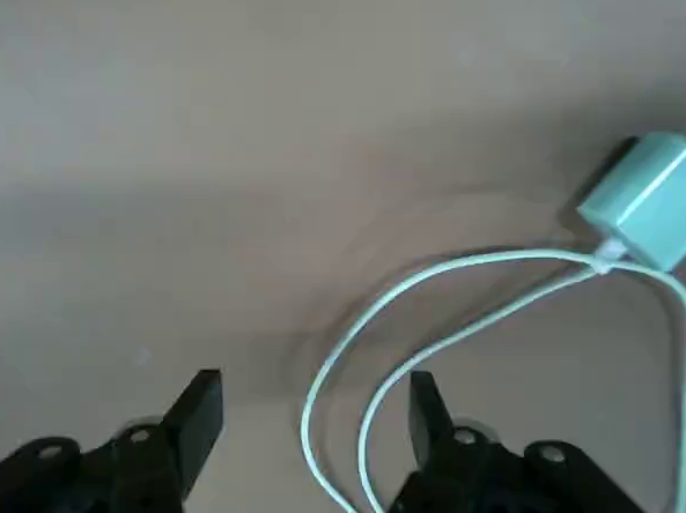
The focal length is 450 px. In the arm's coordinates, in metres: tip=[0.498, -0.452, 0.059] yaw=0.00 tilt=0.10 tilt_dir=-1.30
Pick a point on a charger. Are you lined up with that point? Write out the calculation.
Charger: pixel (648, 206)
Spot straight below the gripper: (322, 317)
Gap right in the image ≈ 0.136 m
Gap up in the image ≈ 0.056 m
Image right, in the arm's axes = (cos(yaw), sin(yaw)) = (cos(0.00), sin(0.00)) = (1.000, 0.000)
Image up, in the arm's axes = (-sin(yaw), cos(yaw)) = (0.000, 1.000)
Move = gap right × image right + gap up × image up = 0.136 × (1.000, 0.000) + 0.056 × (0.000, 1.000) = (0.136, 0.056) m
New position = tip + move = (0.498, -0.452) + (0.136, 0.056) = (0.634, -0.396) m
Length of the move = √(0.136² + 0.056²) = 0.147 m
Lined up (within 0.02 m)? 0.147 ≥ 0.02, so no
